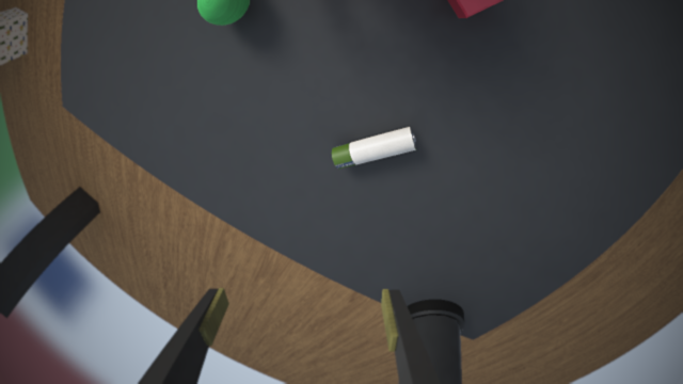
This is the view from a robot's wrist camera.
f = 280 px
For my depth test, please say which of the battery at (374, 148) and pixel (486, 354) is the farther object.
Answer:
Pixel (486, 354) is the farther one.
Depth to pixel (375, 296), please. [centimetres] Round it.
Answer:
Its depth is about 34 centimetres.
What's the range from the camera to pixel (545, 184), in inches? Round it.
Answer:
8 inches.
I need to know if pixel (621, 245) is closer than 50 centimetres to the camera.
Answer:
No.
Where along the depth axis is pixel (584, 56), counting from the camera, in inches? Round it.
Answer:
6 inches.
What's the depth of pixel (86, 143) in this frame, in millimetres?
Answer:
Depth: 1567 millimetres.
